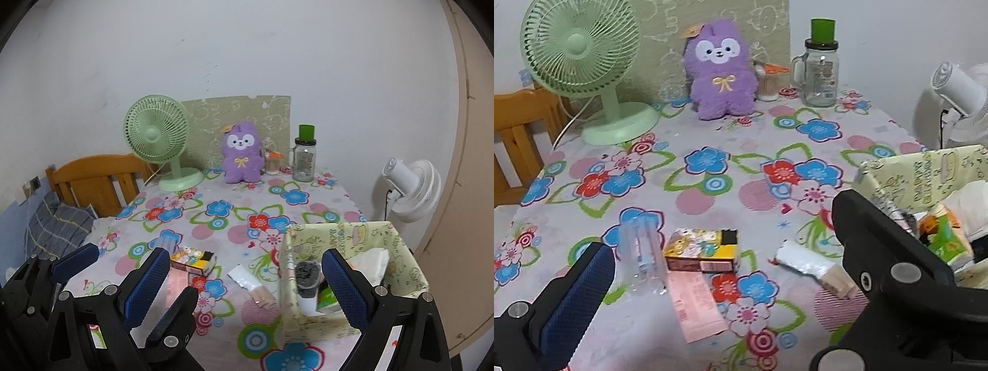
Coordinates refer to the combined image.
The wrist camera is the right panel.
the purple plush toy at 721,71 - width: 0.14 meters
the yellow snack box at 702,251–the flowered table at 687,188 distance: 0.15 meters
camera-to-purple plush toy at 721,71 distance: 0.60 meters
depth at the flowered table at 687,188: 0.43 meters
